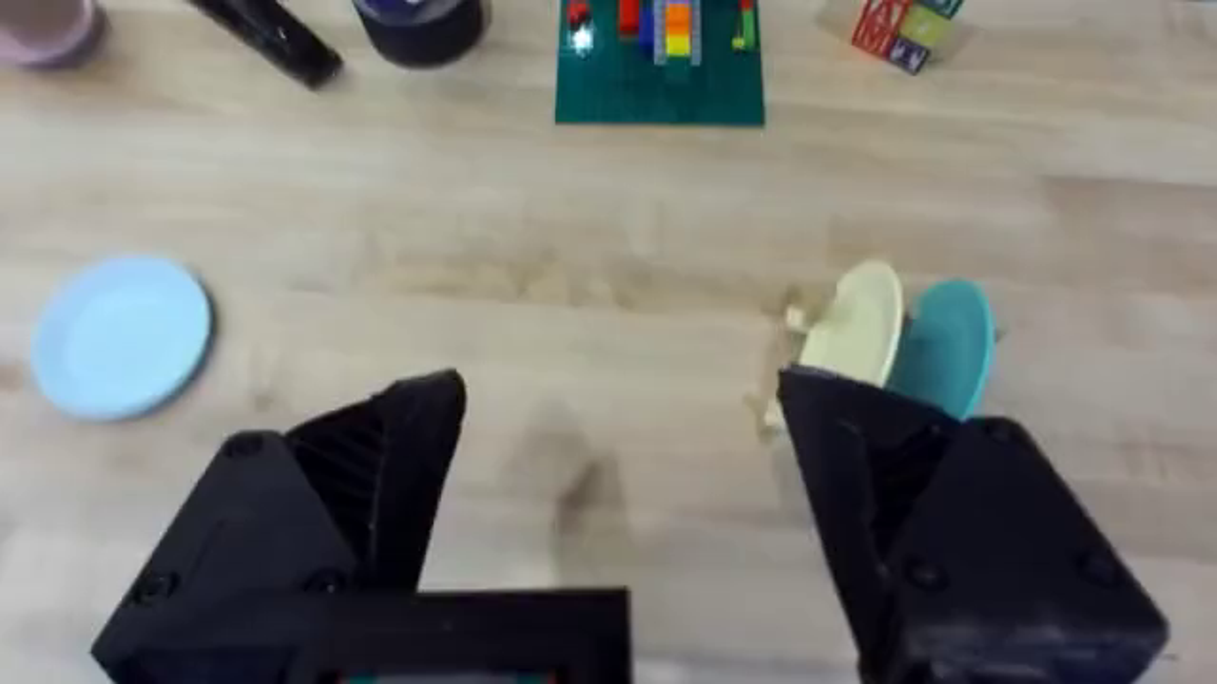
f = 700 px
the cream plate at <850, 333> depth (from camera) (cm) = 40.9
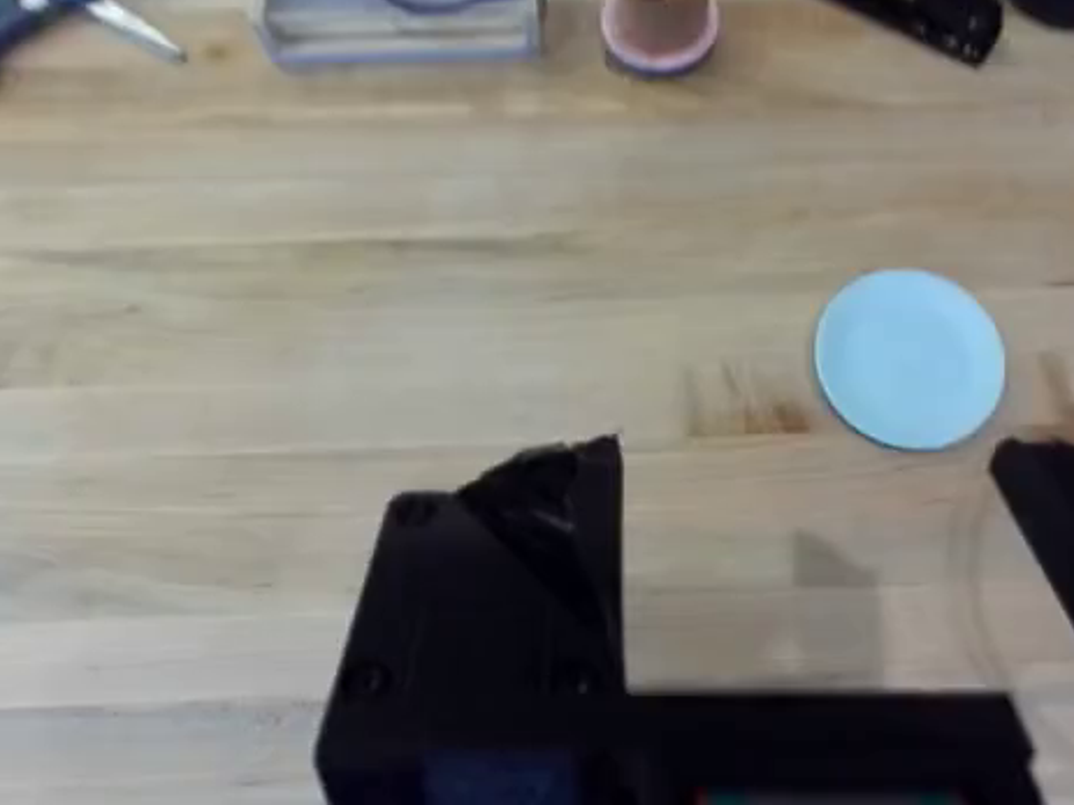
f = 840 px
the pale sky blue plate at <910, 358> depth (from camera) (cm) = 51.5
